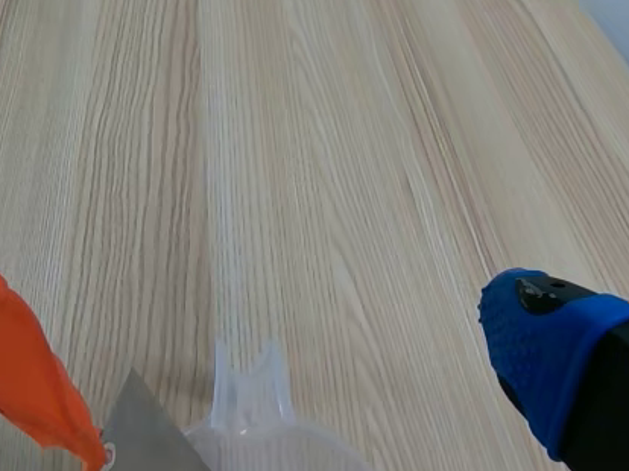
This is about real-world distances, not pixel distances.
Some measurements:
How much is the distance from the spot at (x=43, y=429) to the spot at (x=297, y=386)? No need to be exact. -> about 21 centimetres
how far away is the spot at (x=297, y=386) from the camera in this shot
No need to be exact. -> about 31 centimetres
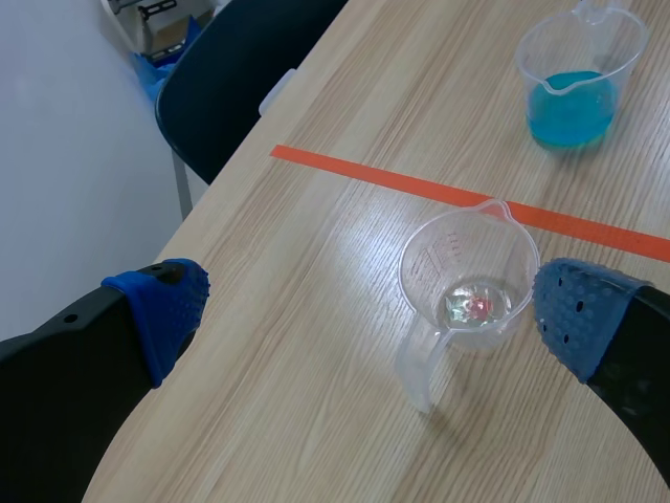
How much is the distance from the spot at (x=10, y=284) to the spot at (x=415, y=236)? No need to be exact. -> about 78 centimetres
how far away is the spot at (x=415, y=236) from the camera in this shot
No need to be exact. -> about 30 centimetres
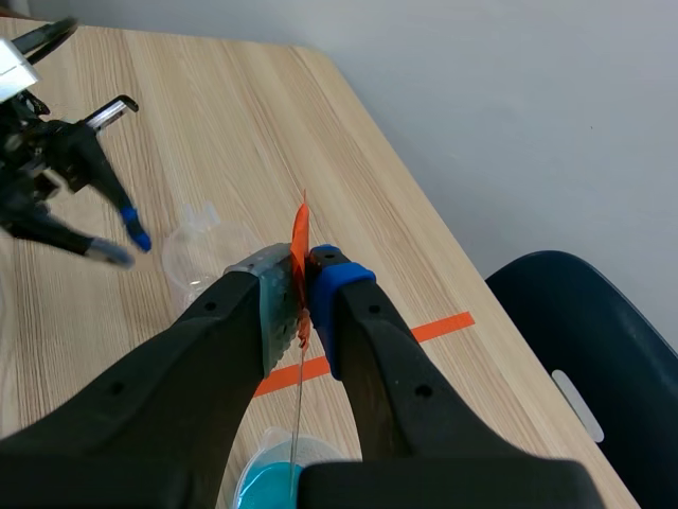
How much is the distance from the spot at (x=51, y=209) to the spot at (x=263, y=177)? No need to be exact. -> about 26 centimetres
how far away is the spot at (x=268, y=485) from the camera in this shot
No need to be exact. -> about 35 centimetres
